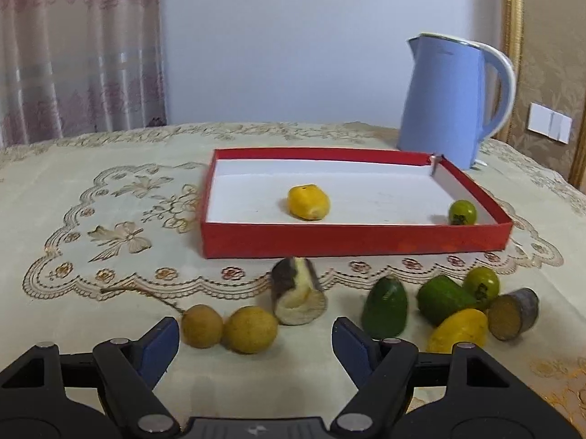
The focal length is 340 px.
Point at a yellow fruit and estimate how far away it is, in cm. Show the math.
Location: (307, 202)
Edge pixels: (285, 202), (330, 202)
Apparent size = 330 - 285 = 45 px
Real size ≈ 4.5 cm
Distance = focal length × real size / apparent size = 340 × 4.5 / 45 = 34.0 cm
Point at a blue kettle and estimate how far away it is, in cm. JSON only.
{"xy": [452, 97], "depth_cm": 45.6}
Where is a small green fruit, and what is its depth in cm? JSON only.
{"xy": [462, 213], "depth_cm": 29.9}
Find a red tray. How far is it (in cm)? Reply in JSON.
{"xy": [350, 240], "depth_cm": 27.6}
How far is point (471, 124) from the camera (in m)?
0.472
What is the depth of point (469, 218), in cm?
29.5
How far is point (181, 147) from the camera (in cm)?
52.6
